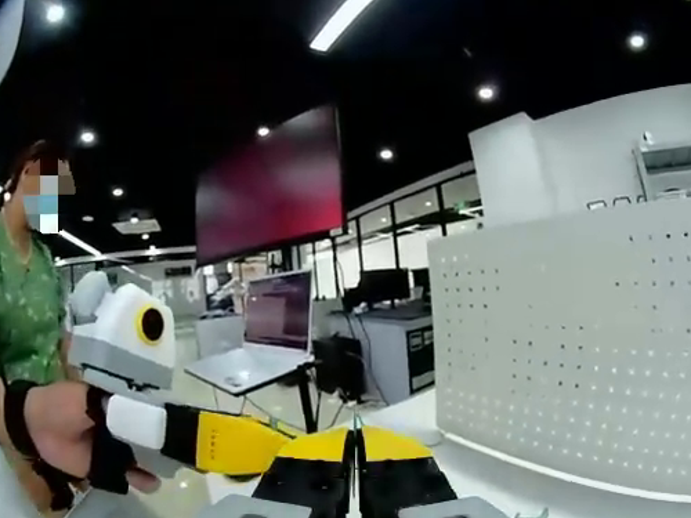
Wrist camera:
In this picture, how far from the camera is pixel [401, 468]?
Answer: Roughly 6.7 centimetres.
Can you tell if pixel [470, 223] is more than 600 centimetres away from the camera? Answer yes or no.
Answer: no
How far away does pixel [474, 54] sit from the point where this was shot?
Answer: Pixel [474, 54] sits about 197.6 centimetres away.
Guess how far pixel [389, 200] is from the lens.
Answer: It's about 496.6 centimetres away.
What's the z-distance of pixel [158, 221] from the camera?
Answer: Maybe 480.8 centimetres.
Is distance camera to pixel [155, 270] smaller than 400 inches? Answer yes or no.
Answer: yes
